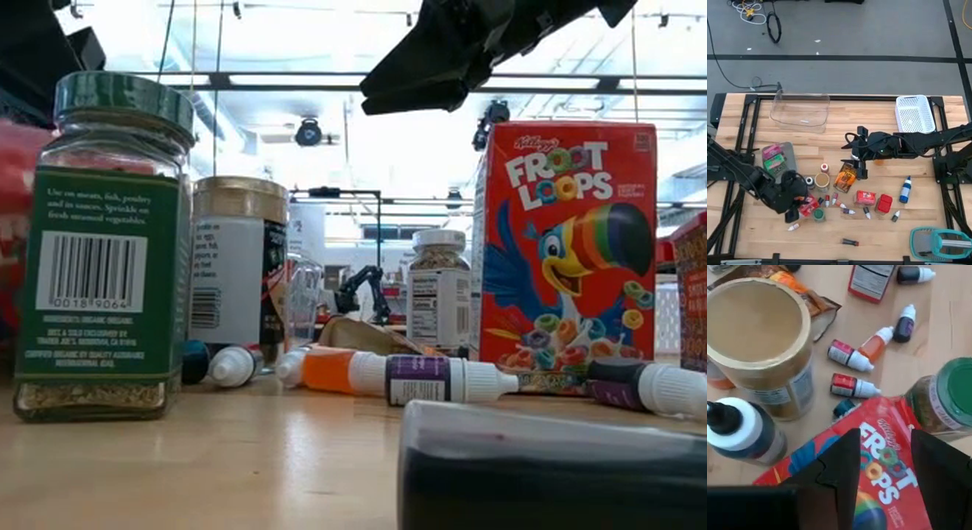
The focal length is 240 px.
> Along the approach vector, what's the offset from the TCP to the green-lidded jar @ 960,401?
30 millimetres
> how far sideways is the green-lidded jar @ 960,401 from the tool tip
right: 44 millimetres
